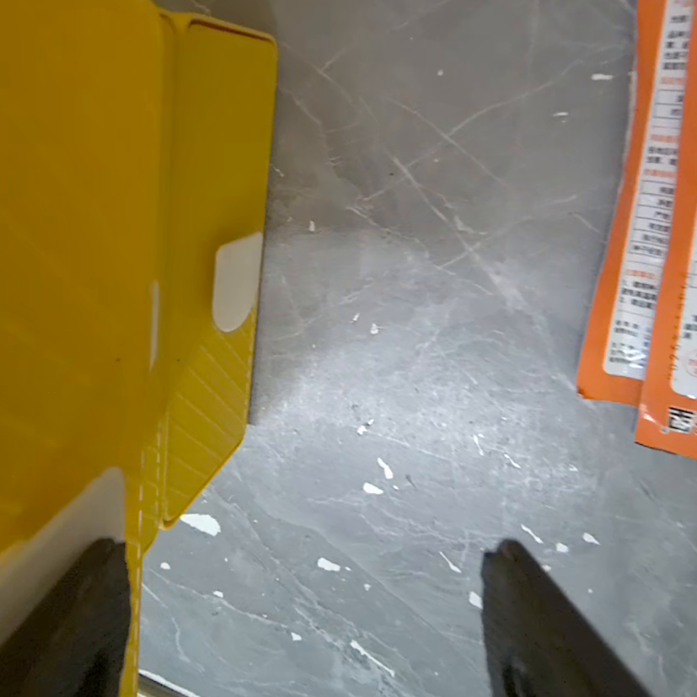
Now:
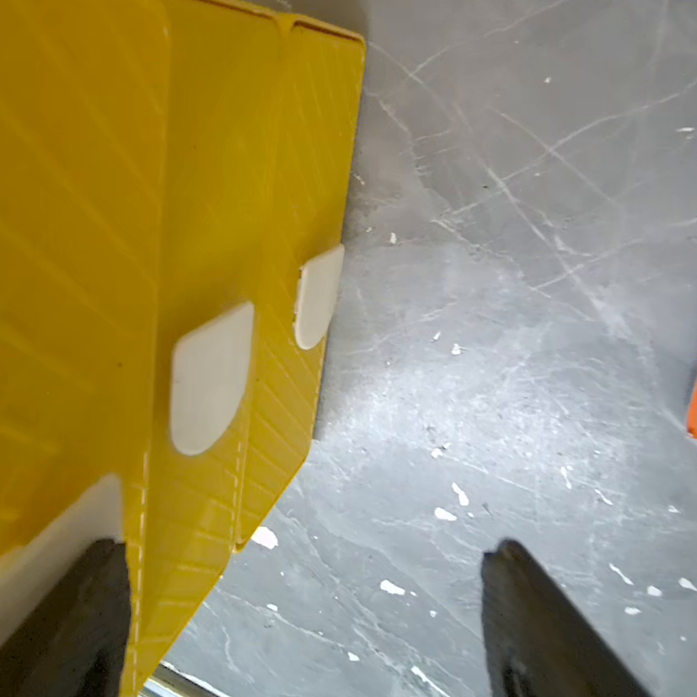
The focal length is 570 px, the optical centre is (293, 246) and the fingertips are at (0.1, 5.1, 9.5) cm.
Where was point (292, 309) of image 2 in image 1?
[208, 291]
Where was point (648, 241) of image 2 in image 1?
[536, 218]
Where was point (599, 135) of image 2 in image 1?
[487, 122]
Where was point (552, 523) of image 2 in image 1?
[468, 490]
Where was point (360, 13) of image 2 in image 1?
[271, 16]
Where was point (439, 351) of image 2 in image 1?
[359, 331]
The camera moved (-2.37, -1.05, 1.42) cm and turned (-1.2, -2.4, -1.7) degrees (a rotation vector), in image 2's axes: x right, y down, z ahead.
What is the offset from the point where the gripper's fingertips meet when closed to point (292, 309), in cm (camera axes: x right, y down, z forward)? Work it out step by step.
Match in image 1: (208, 291)
Lens distortion: small
Without the rotation = (208, 291) rotated by (1.2, 2.4, 1.7) degrees = (231, 277)
Parallax in x = 231 - 292 = -61 px
Pixels from centre = 231 - 293 = -62 px
Depth = (focal length · move right - pixels from centre · move ahead) / parallax = (570 · (-2.37) - (-62) · 1.42) / (-61) = (-1350.9 - (-88.04)) / (-61) = -1262.86 / (-61) = 20.7 cm
Right of the camera = (x - centre x) · depth / focal length = (292 - 293) · 20.7 / 570 = 0.0 cm
Down from the camera = (y - centre y) · depth / focal length = (309 - 246) · 20.7 / 570 = 2.3 cm
From the fingertips = (right, down, depth) - fingertips = (0.0, 2.3, 20.7) - (0.1, 5.1, 9.5) = (-0.1, -2.8, 11.2) cm
Is that point where the fingertips would close? no
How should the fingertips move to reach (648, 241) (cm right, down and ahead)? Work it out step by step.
Match in image 1: (536, 218)
Lens distortion: small
Without the rotation = (536, 218) rotated by (1.2, 2.4, 1.7) degrees = (566, 213)
Parallax in x = 566 - 648 = -82 px
Pixels from centre = 566 - 293 = 273 px
Depth = (focal length · move right - pixels from centre · move ahead) / parallax = (570 · (-2.37) - 273 · 1.42) / (-82) = (-1350.9 - 387.66) / (-82) = -1738.56 / (-82) = 21.2 cm
Right of the camera = (x - centre x) · depth / focal length = (648 - 293) · 21.2 / 570 = 13.2 cm
Down from the camera = (y - centre y) · depth / focal length = (241 - 246) · 21.2 / 570 = -0.2 cm
From the fingertips = (right, down, depth) - fingertips = (13.2, -0.2, 21.2) - (0.1, 5.1, 9.5) = (13.1, -5.3, 11.7) cm
Is that point where the fingertips would close? no
